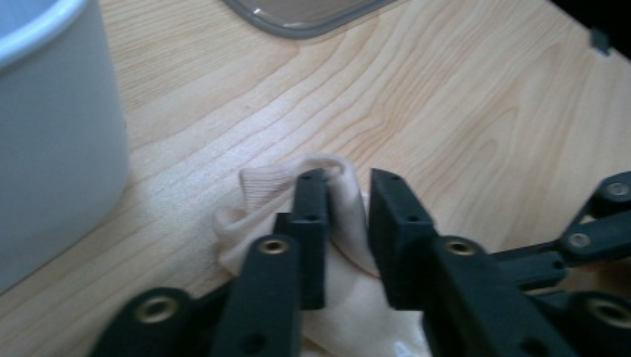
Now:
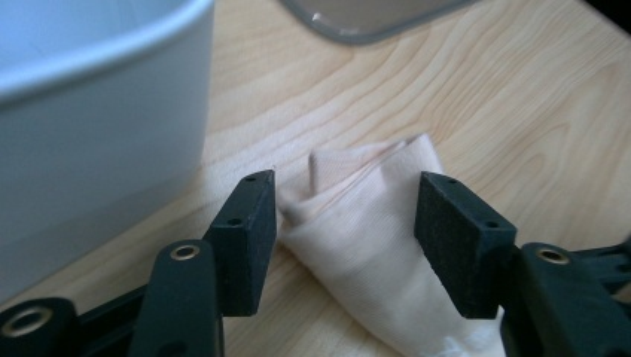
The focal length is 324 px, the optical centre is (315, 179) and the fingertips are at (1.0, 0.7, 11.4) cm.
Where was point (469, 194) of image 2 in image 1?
[405, 188]
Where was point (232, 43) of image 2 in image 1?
[163, 43]
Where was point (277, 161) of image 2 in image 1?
[219, 170]
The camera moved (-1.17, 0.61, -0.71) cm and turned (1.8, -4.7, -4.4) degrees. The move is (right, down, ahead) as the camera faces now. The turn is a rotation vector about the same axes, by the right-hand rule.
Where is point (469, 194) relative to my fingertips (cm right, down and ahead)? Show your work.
Match in image 1: (405, 188)
Lens distortion: small
With the camera's turn undone = (405, 188) rotated by (-1.8, 4.7, 4.4) degrees = (433, 207)
Shift in x = 433 - 469 = -36 px
Pixels from centre = 433 - 315 = 118 px
Depth = (focal length * move right - pixels from centre * move ahead) / shift = (324 * (-1.17) - 118 * (-0.71)) / (-36) = (-379.08 - (-83.78)) / (-36) = -295.3 / (-36) = 8.2 cm
Right of the camera = (x - centre x) * depth / focal length = (469 - 315) * 8.2 / 324 = 3.9 cm
Down from the camera = (y - centre y) * depth / focal length = (194 - 179) * 8.2 / 324 = 0.4 cm
From the fingertips = (right, down, depth) - fingertips = (3.9, 0.4, 8.2) - (1.0, 0.7, 11.4) = (2.9, -0.3, -3.2) cm
Between the fingers? maybe
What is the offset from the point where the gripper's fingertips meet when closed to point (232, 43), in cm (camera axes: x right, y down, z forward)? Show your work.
Match in image 1: (163, 43)
Lens distortion: small
With the camera's turn undone = (163, 43) rotated by (-1.8, 4.7, 4.4) degrees = (206, 49)
Shift in x = 206 - 232 = -26 px
Pixels from centre = 206 - 315 = -109 px
Depth = (focal length * move right - pixels from centre * move ahead) / shift = (324 * (-1.17) - (-109) * (-0.71)) / (-26) = (-379.08 - 77.39) / (-26) = -456.47 / (-26) = 17.6 cm
Right of the camera = (x - centre x) * depth / focal length = (232 - 315) * 17.6 / 324 = -4.5 cm
Down from the camera = (y - centre y) * depth / focal length = (43 - 179) * 17.6 / 324 = -7.4 cm
From the fingertips = (right, down, depth) - fingertips = (-4.5, -7.4, 17.6) - (1.0, 0.7, 11.4) = (-5.5, -8.1, 6.2) cm
Between the fingers? no
